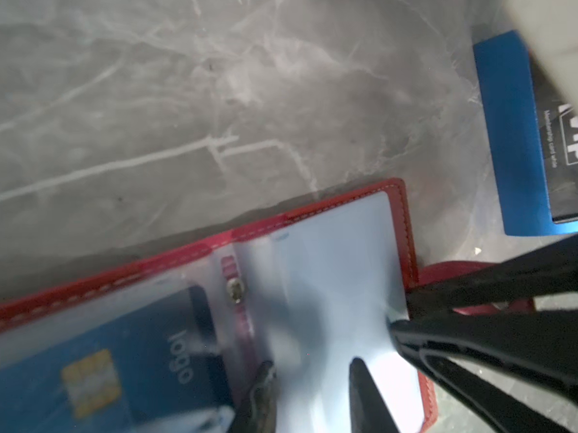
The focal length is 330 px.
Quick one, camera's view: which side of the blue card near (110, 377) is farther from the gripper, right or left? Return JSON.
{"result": "left"}
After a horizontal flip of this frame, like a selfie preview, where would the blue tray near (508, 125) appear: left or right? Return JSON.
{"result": "left"}
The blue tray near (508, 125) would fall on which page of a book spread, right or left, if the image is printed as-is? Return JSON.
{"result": "right"}
